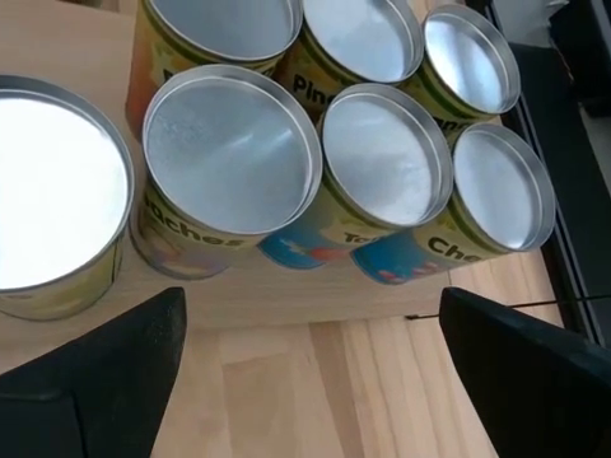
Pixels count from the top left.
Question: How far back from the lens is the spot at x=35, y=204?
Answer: ~11.2 centimetres

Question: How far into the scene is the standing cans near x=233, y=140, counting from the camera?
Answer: ~15.3 centimetres

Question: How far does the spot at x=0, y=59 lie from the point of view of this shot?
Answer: ~21.6 centimetres

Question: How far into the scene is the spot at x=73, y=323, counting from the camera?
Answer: ~20.1 centimetres

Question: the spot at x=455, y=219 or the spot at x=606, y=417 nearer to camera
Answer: the spot at x=606, y=417

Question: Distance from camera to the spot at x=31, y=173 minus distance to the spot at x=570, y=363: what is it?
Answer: ~4.6 centimetres

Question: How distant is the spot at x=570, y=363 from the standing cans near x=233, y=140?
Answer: ~12.3 centimetres

